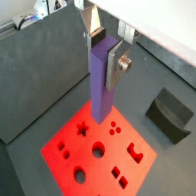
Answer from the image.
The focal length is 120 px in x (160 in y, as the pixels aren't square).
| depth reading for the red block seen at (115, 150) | 33.3 cm. |
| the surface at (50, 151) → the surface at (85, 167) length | 10.2 cm. |
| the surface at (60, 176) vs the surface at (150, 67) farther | The surface at (150, 67). |
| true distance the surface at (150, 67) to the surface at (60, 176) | 48.9 cm. |
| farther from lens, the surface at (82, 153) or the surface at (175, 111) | The surface at (175, 111). |
